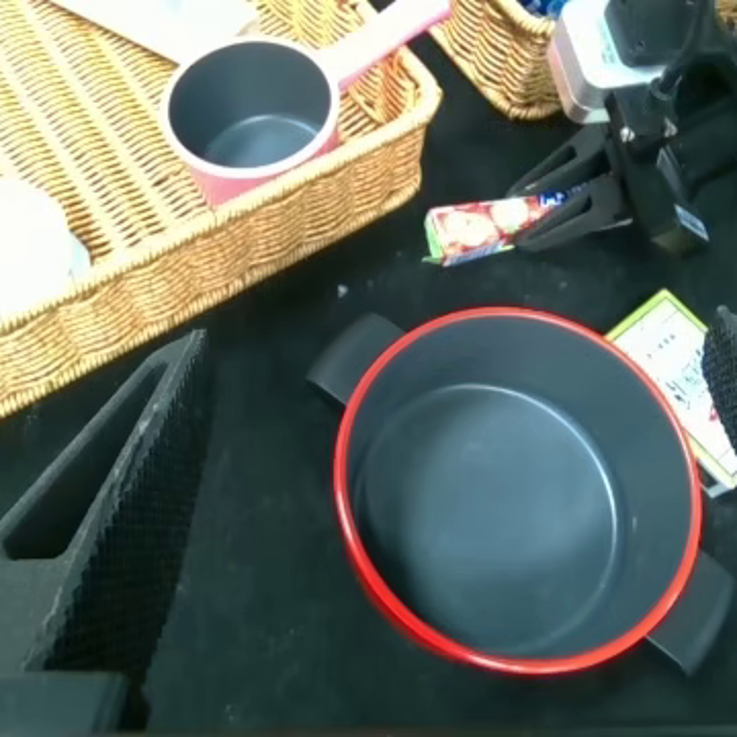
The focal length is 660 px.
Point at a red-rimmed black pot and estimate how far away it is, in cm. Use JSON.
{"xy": [516, 490], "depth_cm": 32.1}
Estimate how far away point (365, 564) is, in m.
0.240
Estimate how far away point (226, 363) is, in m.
0.336
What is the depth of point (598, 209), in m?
0.339
